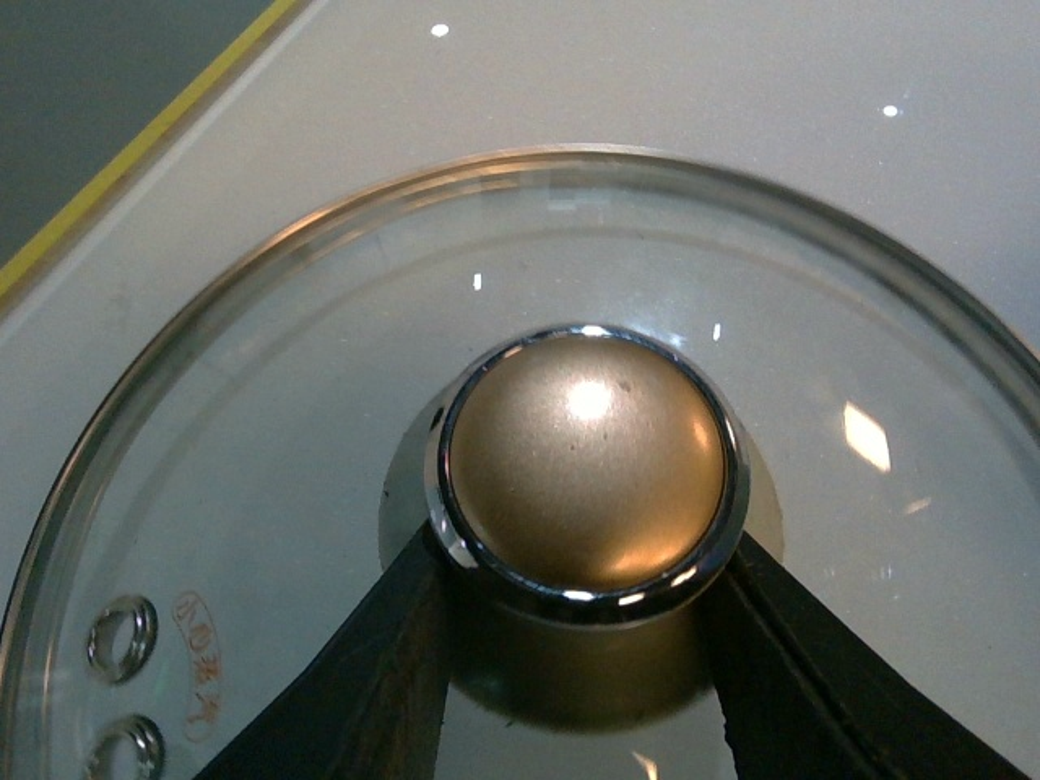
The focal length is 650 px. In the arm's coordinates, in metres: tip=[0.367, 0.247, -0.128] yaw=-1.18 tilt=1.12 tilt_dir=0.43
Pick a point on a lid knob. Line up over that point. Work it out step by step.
Lid knob: pixel (587, 455)
Spot straight below the gripper: (575, 536)
Gap right in the picture ~ 0.001 m
Gap up in the picture ~ 0.002 m
Picture right, in the arm's axes = (cos(yaw), sin(yaw)) = (cos(-1.18), sin(-1.18)) = (0.381, -0.925)
Picture up, in the arm's axes = (-sin(yaw), cos(yaw)) = (0.925, 0.381)
Move = gap right * picture right + gap up * picture up = 0.001 * (0.381, -0.925) + 0.002 * (0.925, 0.381) = (0.002, 0.000) m
Target = tip + move = (0.367, 0.247) + (0.002, 0.000) = (0.369, 0.247) m
Distance to move = sqrt(0.002**2 + 0.000**2) = 0.002 m
Lined up before the move (within 0.02 m)? 0.002 < 0.02, so yes
